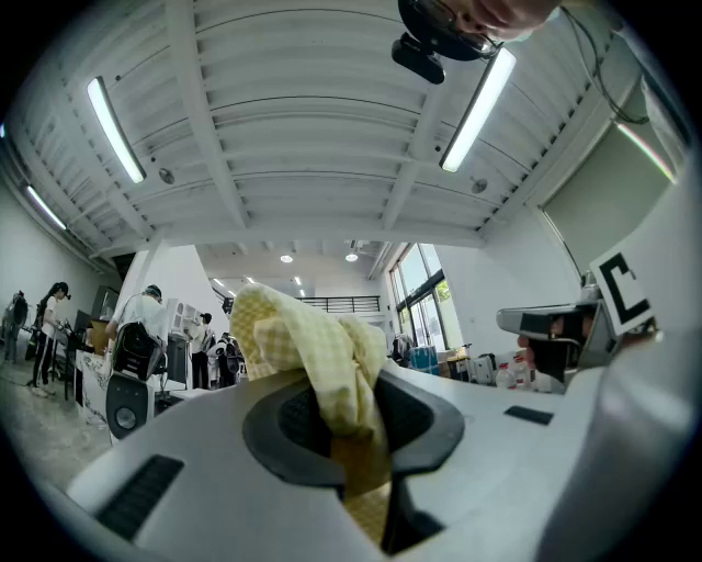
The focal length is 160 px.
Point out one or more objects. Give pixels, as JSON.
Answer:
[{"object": "cloth", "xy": [313, 340]}]

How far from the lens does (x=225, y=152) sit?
115.0cm

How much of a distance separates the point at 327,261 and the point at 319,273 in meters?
0.71

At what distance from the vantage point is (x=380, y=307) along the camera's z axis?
7646 millimetres

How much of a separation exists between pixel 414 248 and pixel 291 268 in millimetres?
5340

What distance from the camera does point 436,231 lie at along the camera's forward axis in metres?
2.40

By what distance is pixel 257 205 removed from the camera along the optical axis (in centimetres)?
186.3

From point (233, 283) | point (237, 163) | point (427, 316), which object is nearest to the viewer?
point (237, 163)

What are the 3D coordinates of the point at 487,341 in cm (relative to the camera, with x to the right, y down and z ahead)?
(259.9, 116.7, 251.7)

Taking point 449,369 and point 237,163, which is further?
point 449,369

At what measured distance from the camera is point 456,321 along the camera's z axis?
377.1 cm

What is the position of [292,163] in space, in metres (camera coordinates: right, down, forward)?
(-0.604, -1.217, 1.447)

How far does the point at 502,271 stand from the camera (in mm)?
2245

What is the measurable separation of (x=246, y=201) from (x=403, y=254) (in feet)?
19.16

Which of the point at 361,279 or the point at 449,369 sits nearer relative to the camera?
the point at 449,369

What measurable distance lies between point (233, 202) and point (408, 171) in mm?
1968

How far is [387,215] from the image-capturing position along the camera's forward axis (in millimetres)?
2084

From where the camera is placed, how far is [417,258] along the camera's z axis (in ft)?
18.29
